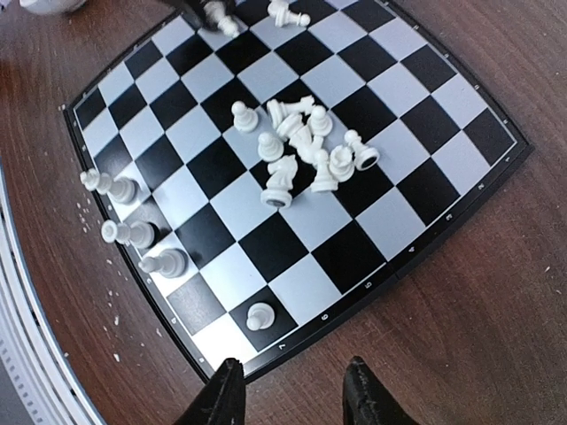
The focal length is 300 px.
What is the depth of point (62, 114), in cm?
23.9
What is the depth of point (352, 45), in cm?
18.8
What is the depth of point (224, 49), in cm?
20.0
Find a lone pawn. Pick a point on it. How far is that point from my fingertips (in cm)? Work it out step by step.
Where the fingertips would meet: pixel (292, 371), depth ≈ 9.2 cm
Lone pawn: pixel (259, 315), depth ≈ 16.3 cm
Ahead = object depth − fingertip depth = 16.3 − 9.2 = 7.1 cm
Right of the fingertips ≈ -1.8 cm
Down from the fingertips ≈ 0.5 cm
Straight-line distance = √(ahead² + right² + down²) = √(7.1² + (-1.8)² + 0.5²) = 7.3 cm
